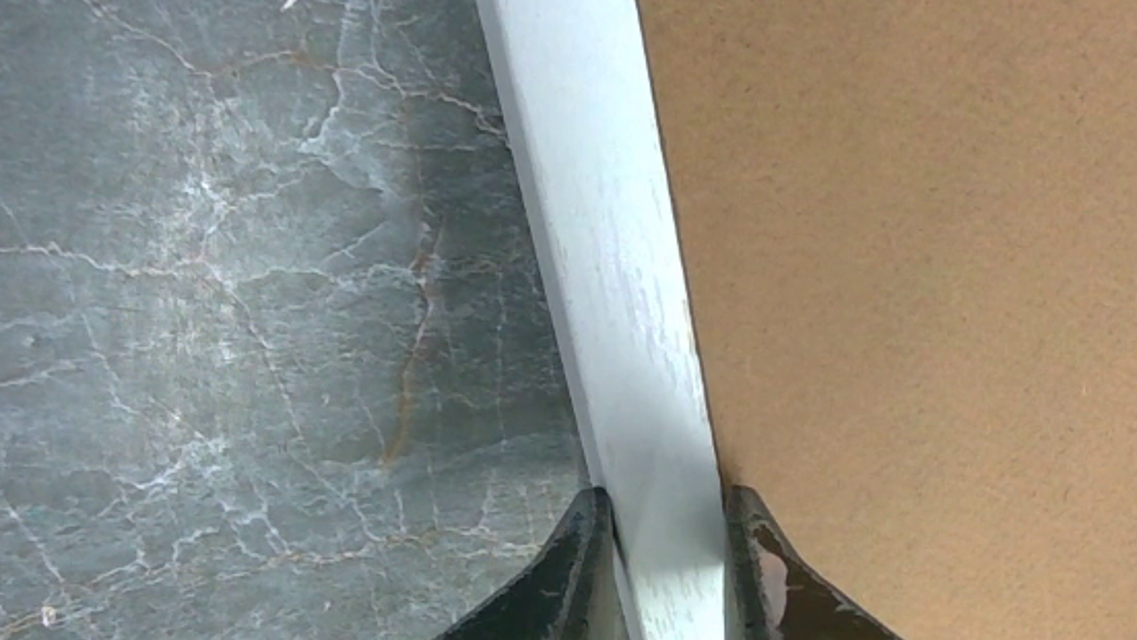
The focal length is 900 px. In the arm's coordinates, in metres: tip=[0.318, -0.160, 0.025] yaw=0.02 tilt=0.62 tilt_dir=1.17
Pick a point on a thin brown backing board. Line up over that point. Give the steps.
Thin brown backing board: pixel (1102, 149)
Where the gripper would land: (664, 500)
Offset right in the image ≈ 0.076 m
Offset up in the image ≈ 0.057 m
Image right, in the arm's axes = (cos(yaw), sin(yaw)) = (cos(0.02), sin(0.02)) = (1.000, 0.020)
Image up, in the arm's axes = (-sin(yaw), cos(yaw)) = (-0.020, 1.000)
Move = offset right × image right + offset up × image up = 0.076 × (1.000, 0.020) + 0.057 × (-0.020, 1.000) = (0.075, 0.059) m
Target = tip + move = (0.318, -0.160) + (0.075, 0.059) = (0.393, -0.101) m
Length of the move = √(0.075² + 0.059²) = 0.095 m
Lined up before moving (within 0.02 m)? 0.095 ≥ 0.02, so no
